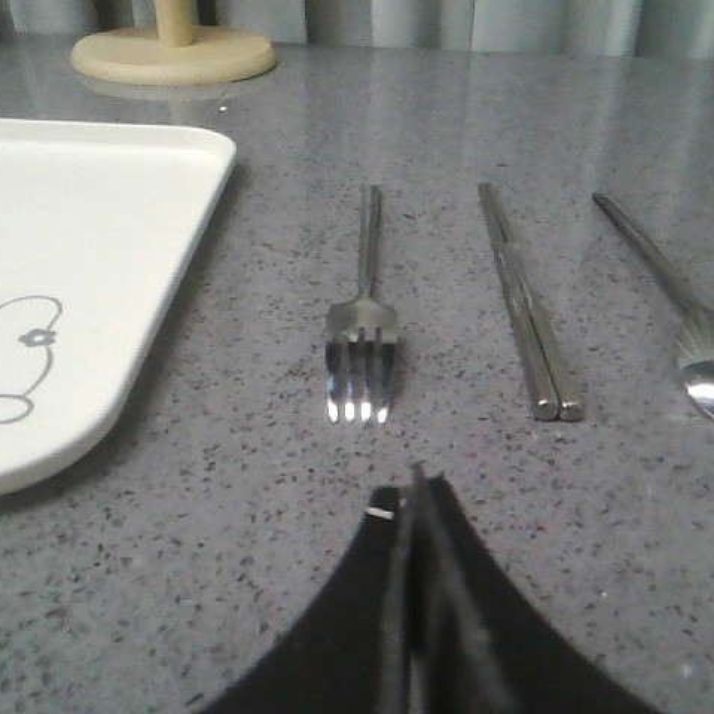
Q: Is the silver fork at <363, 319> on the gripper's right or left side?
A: left
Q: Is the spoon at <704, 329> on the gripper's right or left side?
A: right
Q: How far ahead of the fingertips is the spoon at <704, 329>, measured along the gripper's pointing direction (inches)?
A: 6.1 in
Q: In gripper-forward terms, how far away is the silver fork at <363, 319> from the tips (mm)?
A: 132 mm
